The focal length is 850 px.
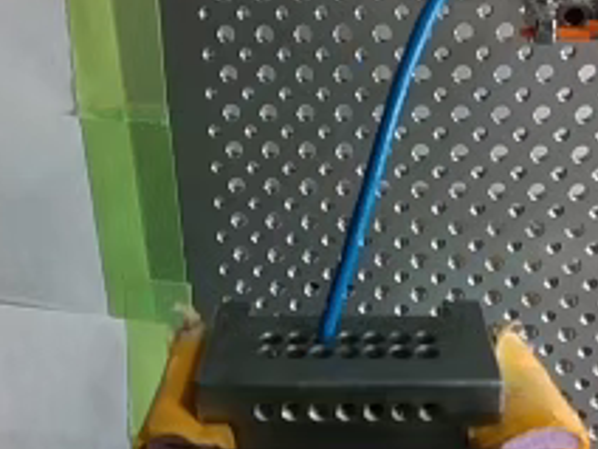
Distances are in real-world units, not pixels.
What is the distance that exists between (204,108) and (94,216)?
0.09m

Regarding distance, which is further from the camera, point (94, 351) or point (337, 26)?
point (94, 351)

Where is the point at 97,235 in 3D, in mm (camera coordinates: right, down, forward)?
(-115, 7, 492)

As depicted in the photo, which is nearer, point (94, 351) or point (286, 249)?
point (286, 249)

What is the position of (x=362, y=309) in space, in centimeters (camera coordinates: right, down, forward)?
(3.6, 4.8, 47.9)

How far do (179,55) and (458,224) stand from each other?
172 millimetres

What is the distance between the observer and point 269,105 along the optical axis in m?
0.45

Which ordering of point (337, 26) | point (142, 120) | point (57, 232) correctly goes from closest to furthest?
1. point (337, 26)
2. point (142, 120)
3. point (57, 232)

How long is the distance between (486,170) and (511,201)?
0.02 m

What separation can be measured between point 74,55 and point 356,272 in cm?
19.0

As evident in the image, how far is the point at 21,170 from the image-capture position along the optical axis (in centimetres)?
48.9

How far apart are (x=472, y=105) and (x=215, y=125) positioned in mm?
135

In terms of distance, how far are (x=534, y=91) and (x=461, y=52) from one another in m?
0.04

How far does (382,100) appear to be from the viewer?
43.3cm

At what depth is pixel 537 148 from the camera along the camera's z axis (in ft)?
1.41

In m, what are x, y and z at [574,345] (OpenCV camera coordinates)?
(0.151, 0.066, 0.458)

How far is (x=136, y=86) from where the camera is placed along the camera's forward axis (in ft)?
1.50

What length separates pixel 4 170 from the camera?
491 mm

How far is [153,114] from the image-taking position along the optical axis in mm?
461

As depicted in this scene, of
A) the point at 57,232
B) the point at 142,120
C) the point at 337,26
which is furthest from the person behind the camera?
the point at 57,232

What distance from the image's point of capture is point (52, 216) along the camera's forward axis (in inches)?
19.45

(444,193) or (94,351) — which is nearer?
(444,193)

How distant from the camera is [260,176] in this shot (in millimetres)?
460
